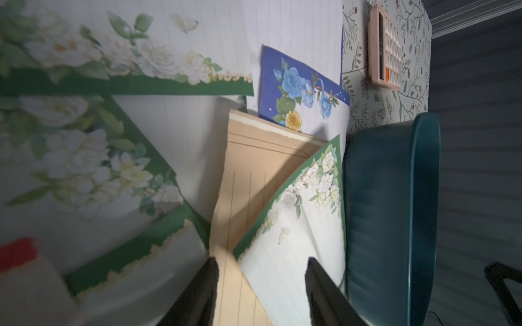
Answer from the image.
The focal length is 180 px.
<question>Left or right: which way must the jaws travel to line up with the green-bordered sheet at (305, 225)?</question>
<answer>Right</answer>
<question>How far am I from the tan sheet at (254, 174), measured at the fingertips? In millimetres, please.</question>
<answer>48 millimetres</answer>
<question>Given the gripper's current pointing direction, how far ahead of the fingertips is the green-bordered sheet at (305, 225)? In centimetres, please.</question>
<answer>4.6 centimetres</answer>
